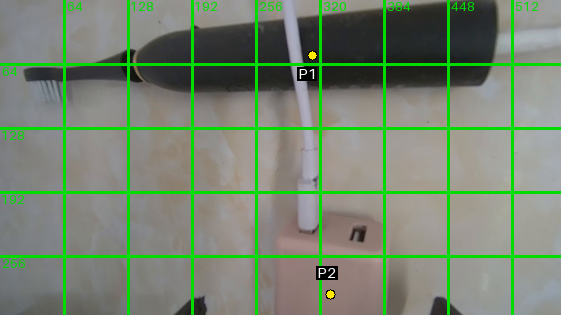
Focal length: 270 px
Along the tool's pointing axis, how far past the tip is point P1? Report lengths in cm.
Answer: Point P1: 3.3 centimetres.
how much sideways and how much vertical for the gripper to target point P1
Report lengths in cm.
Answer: Jog 0.2 centimetres left and 7.8 centimetres up.
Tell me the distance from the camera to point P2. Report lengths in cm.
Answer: It's 9.1 centimetres away.
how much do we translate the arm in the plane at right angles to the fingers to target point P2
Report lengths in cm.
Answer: 0.3 centimetres right and 0.9 centimetres up in the end effector's frame.
